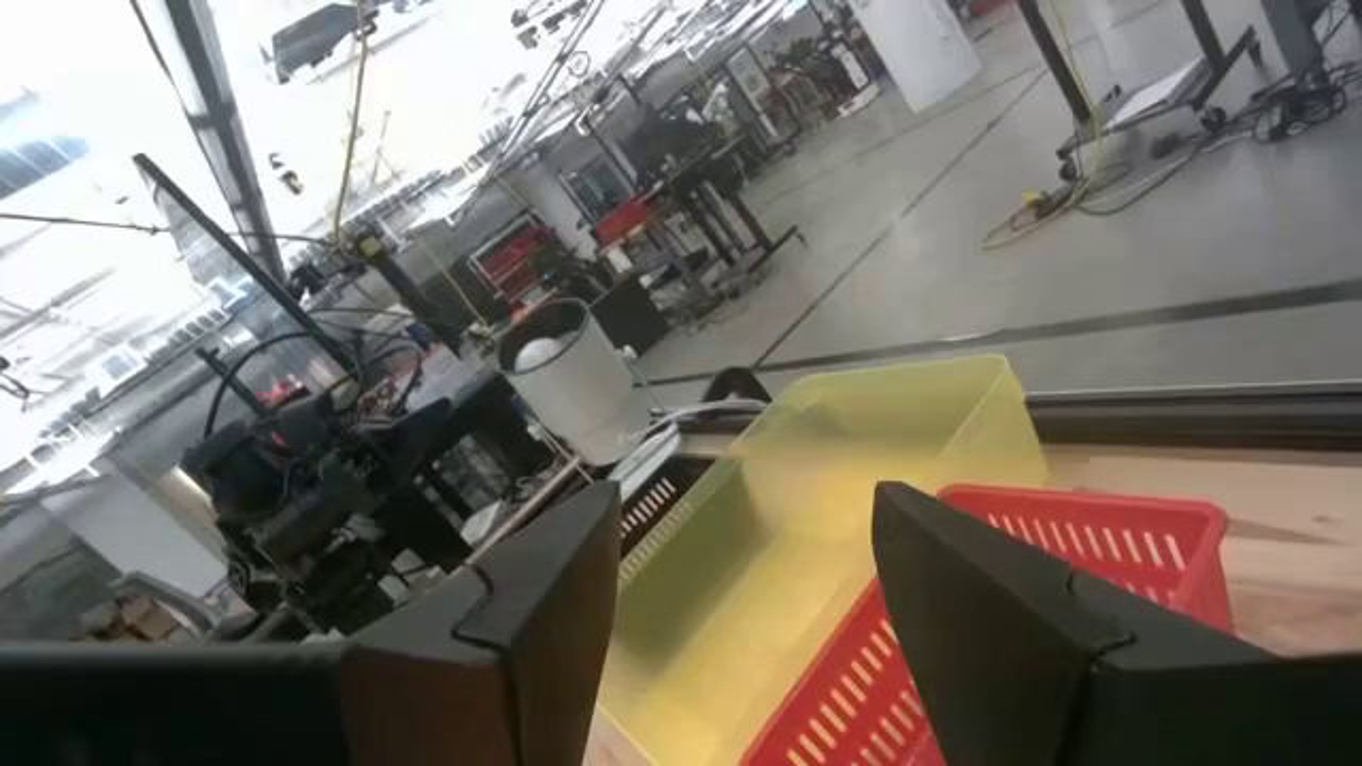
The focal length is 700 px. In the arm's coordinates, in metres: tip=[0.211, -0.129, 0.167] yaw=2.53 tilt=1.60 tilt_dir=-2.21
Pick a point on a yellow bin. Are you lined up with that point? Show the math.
Yellow bin: pixel (745, 577)
Spot straight below the gripper: below the image
Error right in the image: about -0.093 m
Error up in the image: about 0.299 m
Image right, in the arm's axes = (cos(yaw), sin(yaw)) = (cos(2.53), sin(2.53)) = (-0.819, 0.574)
Image up, in the arm's axes = (-sin(yaw), cos(yaw)) = (-0.574, -0.819)
Move = error right * image right + error up * image up = -0.093 * (-0.819, 0.574) + 0.299 * (-0.574, -0.819) = (-0.095, -0.298) m
Goal = tip + move = (0.211, -0.129) + (-0.095, -0.298) = (0.116, -0.427) m
Length of the move = sqrt((-0.095)^2 + (-0.298)^2) = 0.313 m
Lined up (within 0.02 m)? 0.313 >= 0.02, so no
